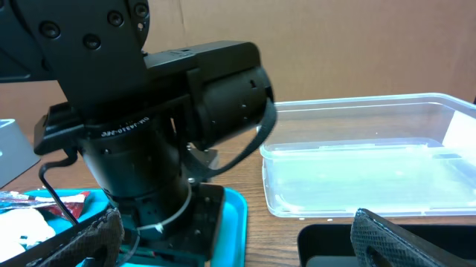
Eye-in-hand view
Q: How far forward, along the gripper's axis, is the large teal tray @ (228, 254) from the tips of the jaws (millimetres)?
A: 128 mm
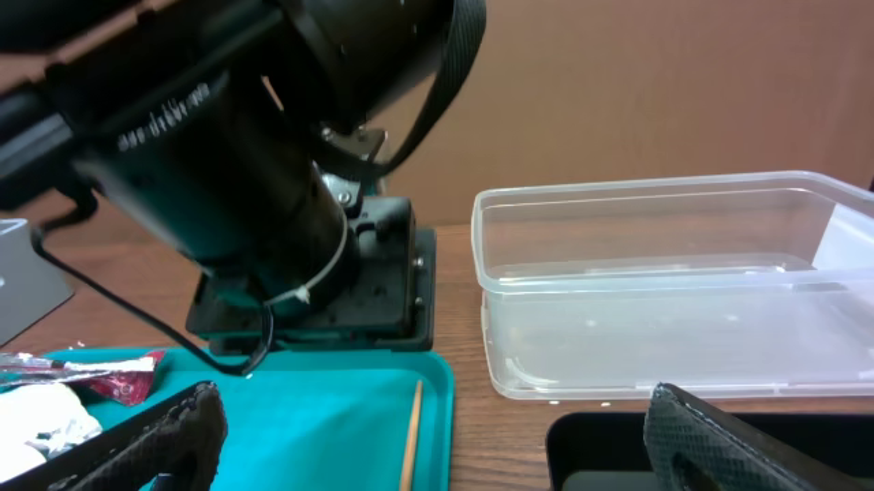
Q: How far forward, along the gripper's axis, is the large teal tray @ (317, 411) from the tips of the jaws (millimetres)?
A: 185 mm
